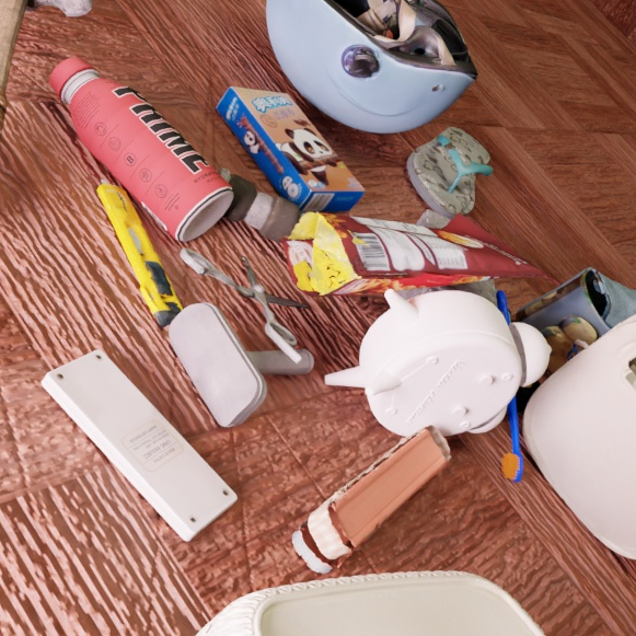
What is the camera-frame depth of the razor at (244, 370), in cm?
74.4
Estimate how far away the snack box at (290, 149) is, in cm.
102.1
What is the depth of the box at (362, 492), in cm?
72.6
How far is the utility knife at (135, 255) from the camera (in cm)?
76.9
